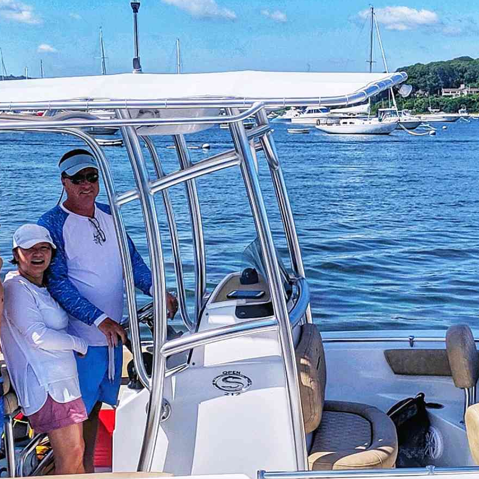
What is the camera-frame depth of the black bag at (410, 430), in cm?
392.0
